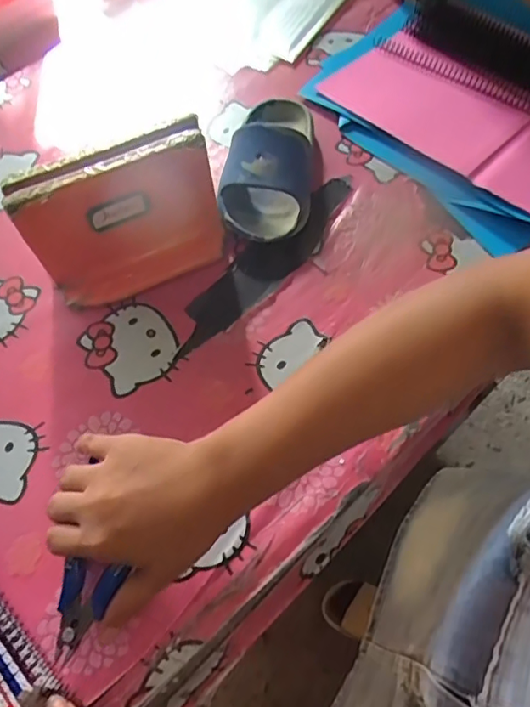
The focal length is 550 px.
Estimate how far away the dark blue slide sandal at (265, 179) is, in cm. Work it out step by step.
Edges: (274, 98), (260, 242)
True size ≈ 13.7 cm
Size in the image = √((274 − 260)² + (242 − 98)²) = 145 px
Distance = focal length × true size ÷ size in the image = 550 × 13.7 ÷ 145 = 52.0 cm
